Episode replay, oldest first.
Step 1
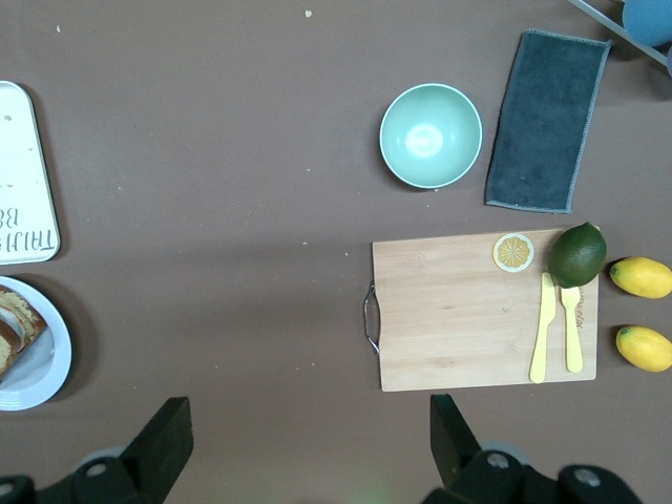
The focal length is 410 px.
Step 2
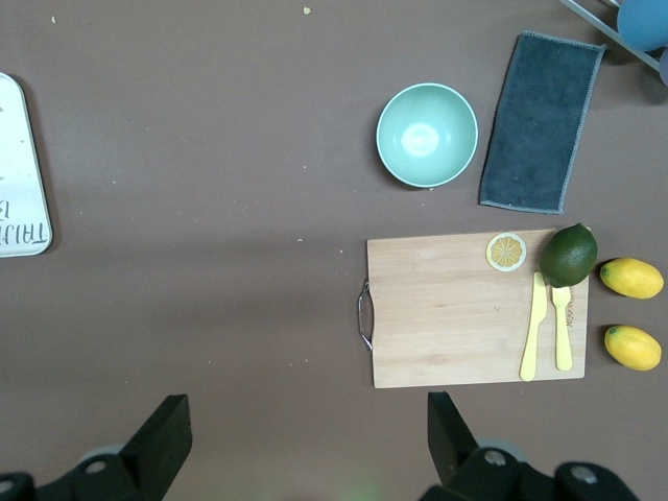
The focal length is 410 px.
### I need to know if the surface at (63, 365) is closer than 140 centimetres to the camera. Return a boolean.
true

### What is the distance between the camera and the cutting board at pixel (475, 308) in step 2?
61.3 centimetres

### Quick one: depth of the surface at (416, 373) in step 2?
63.2 centimetres

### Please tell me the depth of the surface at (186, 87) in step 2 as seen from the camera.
57.8 centimetres

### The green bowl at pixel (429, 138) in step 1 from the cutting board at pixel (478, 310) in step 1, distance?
26.4 centimetres

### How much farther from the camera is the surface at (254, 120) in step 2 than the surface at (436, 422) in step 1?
44.4 centimetres

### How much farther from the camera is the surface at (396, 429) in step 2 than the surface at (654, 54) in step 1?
13.1 centimetres

